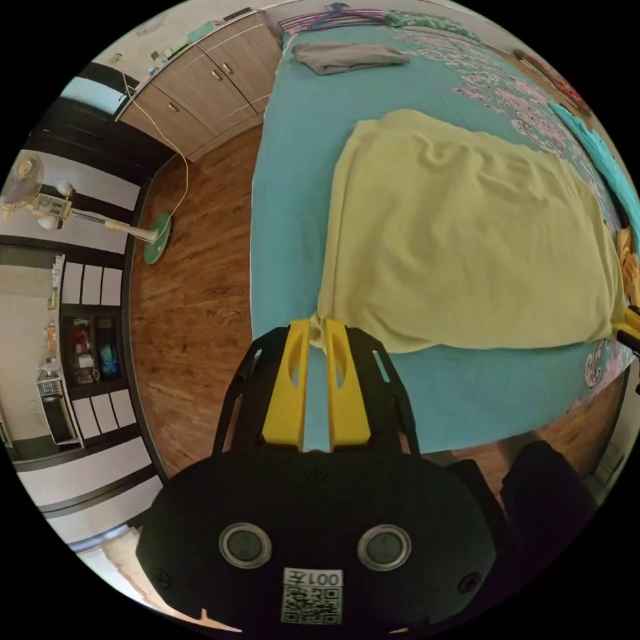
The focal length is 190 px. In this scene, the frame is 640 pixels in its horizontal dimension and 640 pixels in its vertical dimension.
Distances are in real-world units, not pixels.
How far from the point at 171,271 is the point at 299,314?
124.8cm

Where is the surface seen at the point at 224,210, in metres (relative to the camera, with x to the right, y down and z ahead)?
(-0.494, -0.566, 0.842)

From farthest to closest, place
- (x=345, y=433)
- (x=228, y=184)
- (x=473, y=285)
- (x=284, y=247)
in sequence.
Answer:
1. (x=228, y=184)
2. (x=284, y=247)
3. (x=473, y=285)
4. (x=345, y=433)

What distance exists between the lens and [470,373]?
14.6cm

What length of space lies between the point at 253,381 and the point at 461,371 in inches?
7.01

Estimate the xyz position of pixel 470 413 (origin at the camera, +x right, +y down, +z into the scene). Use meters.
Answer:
(0.149, 0.092, 0.143)

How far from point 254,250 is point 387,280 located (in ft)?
0.515

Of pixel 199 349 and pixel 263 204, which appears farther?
pixel 199 349

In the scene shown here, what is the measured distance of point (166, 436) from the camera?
3.658ft

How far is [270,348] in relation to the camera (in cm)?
9.7

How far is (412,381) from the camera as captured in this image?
6.41 inches

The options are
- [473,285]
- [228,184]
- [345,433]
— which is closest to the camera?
[345,433]

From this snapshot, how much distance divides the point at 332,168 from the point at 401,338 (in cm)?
20.5

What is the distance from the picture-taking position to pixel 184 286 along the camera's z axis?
0.929m

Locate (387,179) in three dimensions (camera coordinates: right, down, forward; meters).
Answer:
(0.068, -0.142, 0.160)

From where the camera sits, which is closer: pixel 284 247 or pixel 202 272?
pixel 284 247

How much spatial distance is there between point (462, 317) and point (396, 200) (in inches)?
4.99

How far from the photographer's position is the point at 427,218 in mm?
152

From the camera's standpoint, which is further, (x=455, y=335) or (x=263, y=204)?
(x=263, y=204)

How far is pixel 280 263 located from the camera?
0.204 metres

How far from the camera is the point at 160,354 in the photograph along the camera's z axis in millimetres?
1035

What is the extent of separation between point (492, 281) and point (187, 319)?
118.3 centimetres

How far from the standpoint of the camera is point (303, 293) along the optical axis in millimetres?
195
